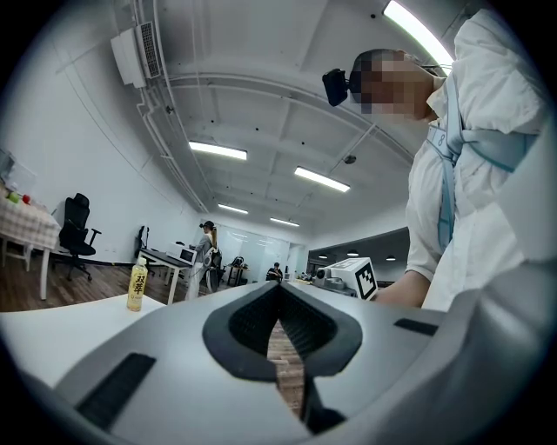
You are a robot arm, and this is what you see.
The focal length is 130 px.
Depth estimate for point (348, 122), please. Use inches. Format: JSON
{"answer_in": 67.6}
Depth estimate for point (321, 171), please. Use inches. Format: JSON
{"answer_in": 126.4}
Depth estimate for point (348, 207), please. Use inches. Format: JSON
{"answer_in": 157.9}
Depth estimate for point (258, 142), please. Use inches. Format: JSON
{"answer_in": 107.3}
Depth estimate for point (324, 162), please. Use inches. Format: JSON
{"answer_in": 114.8}
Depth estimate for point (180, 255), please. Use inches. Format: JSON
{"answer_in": 71.7}
